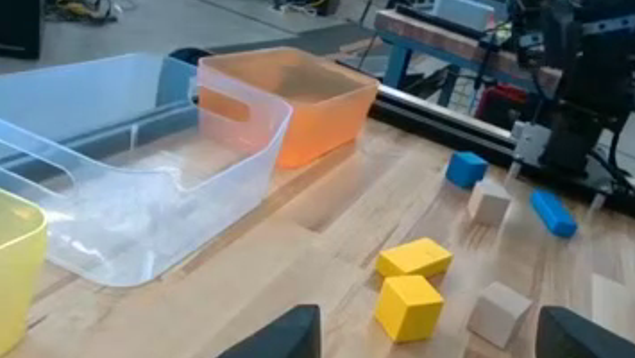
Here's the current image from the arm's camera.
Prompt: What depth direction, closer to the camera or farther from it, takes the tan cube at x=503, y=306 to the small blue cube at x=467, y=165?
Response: Farther

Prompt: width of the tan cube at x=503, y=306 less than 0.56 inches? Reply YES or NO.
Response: NO

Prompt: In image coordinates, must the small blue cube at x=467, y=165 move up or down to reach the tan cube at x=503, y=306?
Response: Down

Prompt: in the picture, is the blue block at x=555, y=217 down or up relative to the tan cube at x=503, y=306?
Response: Up

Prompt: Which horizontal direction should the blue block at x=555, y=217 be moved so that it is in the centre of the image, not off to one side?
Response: Left

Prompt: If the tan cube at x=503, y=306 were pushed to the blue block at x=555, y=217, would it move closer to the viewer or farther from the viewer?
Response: Farther

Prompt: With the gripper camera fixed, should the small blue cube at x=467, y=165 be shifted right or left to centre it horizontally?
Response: Left

